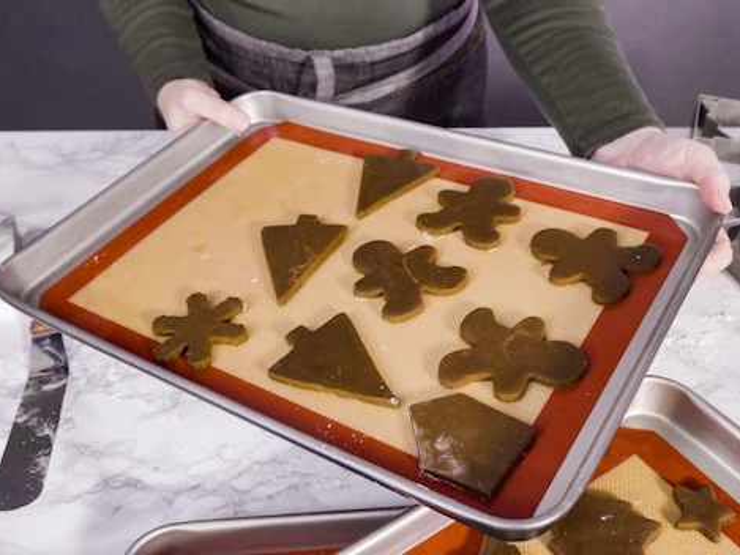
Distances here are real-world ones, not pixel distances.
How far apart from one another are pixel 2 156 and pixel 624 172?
1.03 m

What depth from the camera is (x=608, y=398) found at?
63cm

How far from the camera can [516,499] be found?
577mm

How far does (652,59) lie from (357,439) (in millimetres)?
2250

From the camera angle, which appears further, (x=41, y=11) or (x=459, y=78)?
(x=41, y=11)

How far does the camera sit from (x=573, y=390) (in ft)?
2.13

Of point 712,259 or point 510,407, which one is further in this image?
point 712,259

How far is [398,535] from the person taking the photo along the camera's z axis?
688 mm

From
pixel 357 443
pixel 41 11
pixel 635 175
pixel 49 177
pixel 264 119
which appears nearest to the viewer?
pixel 357 443

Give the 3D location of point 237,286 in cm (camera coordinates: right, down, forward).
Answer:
(-13, 1, 79)

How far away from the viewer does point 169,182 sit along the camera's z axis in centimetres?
92

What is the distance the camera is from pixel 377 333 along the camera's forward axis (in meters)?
0.73

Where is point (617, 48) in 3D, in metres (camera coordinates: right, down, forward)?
(0.33, -0.31, 1.07)

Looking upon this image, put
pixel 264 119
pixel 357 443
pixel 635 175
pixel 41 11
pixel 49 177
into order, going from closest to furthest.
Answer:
pixel 357 443 → pixel 635 175 → pixel 264 119 → pixel 49 177 → pixel 41 11

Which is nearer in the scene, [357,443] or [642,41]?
[357,443]

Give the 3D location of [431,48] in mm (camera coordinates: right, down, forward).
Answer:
(99, -368, 1280)

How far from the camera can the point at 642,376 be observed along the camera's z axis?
0.62 meters

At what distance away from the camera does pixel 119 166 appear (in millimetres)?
1312

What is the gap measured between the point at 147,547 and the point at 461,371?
328 mm

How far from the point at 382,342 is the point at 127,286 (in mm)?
268

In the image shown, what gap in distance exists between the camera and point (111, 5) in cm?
121

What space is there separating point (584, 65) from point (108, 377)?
2.34 ft

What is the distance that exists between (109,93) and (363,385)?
7.18 feet
